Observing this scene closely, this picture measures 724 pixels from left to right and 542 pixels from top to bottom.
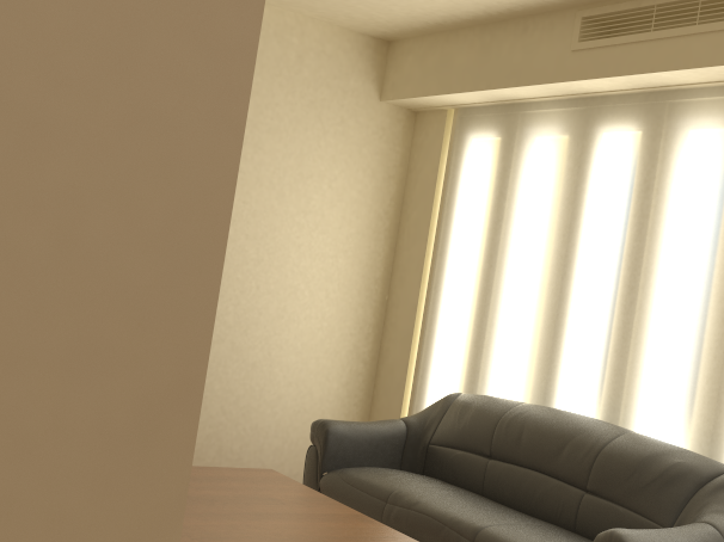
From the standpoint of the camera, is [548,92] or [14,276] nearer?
[14,276]

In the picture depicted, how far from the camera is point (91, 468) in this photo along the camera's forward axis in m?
0.56

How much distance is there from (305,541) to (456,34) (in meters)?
3.64

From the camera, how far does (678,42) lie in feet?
16.2

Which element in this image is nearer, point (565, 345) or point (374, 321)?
point (565, 345)

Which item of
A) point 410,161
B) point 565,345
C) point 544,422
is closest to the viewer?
point 544,422

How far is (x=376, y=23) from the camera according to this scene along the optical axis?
6.53 meters

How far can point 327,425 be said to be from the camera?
222 inches

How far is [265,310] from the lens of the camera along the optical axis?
21.7 feet

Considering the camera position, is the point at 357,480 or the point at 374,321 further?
the point at 374,321

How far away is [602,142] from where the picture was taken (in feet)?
18.5

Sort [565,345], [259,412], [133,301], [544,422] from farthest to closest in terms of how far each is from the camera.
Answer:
1. [259,412]
2. [565,345]
3. [544,422]
4. [133,301]

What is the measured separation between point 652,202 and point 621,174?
27cm

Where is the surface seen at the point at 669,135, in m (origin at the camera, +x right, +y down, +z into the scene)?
(1.53, -0.67, 5.26)

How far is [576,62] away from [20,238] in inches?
205

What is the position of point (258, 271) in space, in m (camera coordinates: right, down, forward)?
(-0.64, 0.00, 6.58)

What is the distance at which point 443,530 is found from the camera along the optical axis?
4669 mm

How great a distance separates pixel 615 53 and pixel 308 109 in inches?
84.4

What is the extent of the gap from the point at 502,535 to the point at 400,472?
1.16 metres

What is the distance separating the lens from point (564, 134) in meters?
5.88

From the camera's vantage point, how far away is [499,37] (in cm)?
602

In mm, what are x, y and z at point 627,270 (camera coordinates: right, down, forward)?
(1344, -3, 5373)

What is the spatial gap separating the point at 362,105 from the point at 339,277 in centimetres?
113
